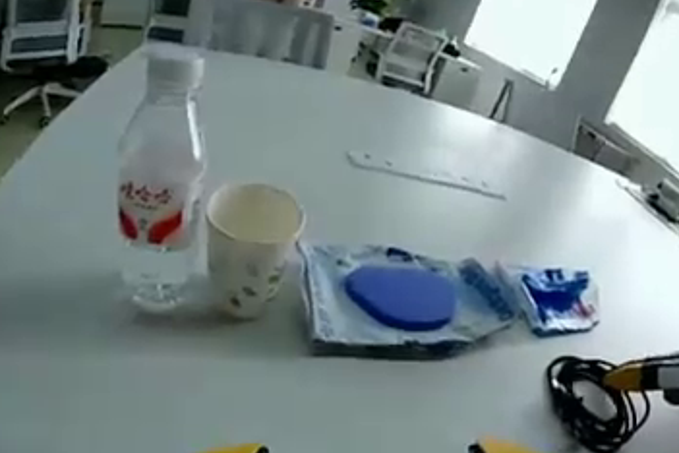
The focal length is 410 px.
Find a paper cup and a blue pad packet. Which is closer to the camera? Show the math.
Paper cup: pixel (252, 246), depth ≈ 23.6 cm
Blue pad packet: pixel (393, 299), depth ≈ 34.1 cm
Comparison: 23.6 < 34.1
Closer: paper cup
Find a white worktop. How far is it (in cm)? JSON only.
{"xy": [28, 390], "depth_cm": 17.4}
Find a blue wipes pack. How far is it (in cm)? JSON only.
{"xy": [554, 299], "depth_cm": 43.5}
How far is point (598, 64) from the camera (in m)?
2.526
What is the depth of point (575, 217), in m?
0.756
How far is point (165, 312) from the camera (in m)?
0.263
